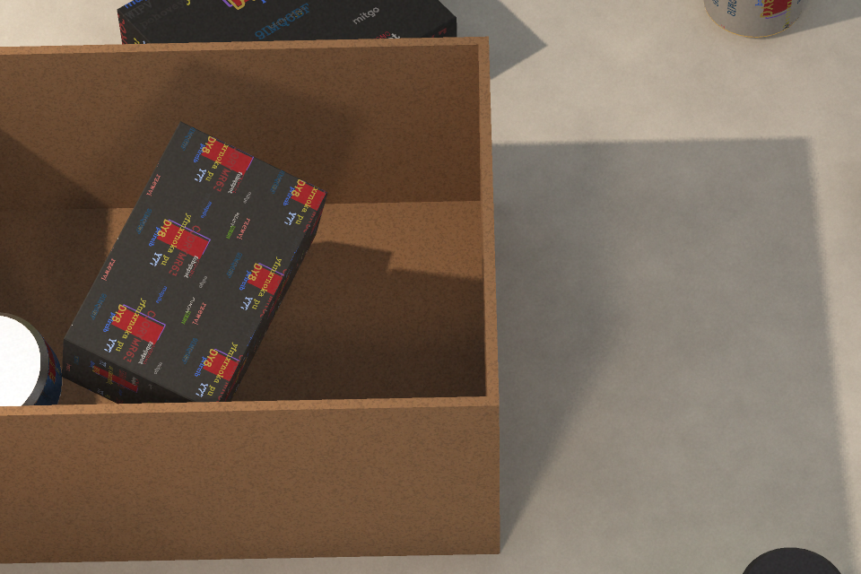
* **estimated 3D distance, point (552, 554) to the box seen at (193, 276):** 0.3 meters.
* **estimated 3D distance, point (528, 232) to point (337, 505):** 0.3 meters.
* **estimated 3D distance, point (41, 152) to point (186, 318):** 0.3 meters.
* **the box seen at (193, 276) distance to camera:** 1.9 meters.
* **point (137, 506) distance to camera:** 1.9 meters.
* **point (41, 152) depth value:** 2.1 meters.
